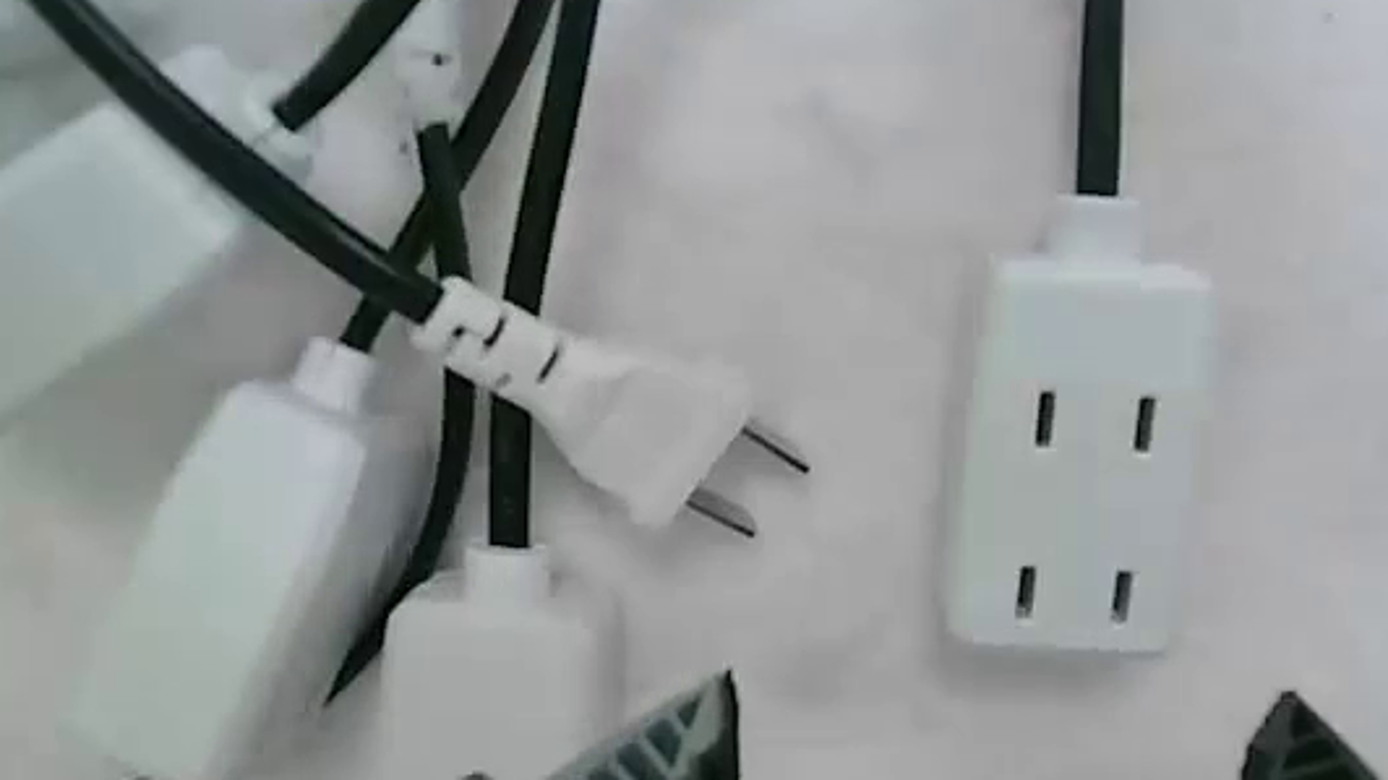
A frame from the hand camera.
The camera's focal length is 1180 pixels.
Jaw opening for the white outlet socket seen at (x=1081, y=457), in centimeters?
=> Maybe 3.0 centimeters.
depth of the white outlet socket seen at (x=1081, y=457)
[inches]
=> Depth: 6.0 inches.
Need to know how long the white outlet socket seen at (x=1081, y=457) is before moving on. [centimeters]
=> About 6.0 centimeters.
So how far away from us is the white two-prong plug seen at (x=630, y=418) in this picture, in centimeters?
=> Around 14.8 centimeters.
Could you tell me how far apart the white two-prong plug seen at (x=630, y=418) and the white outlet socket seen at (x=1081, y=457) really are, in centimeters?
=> It comes to 5.8 centimeters.
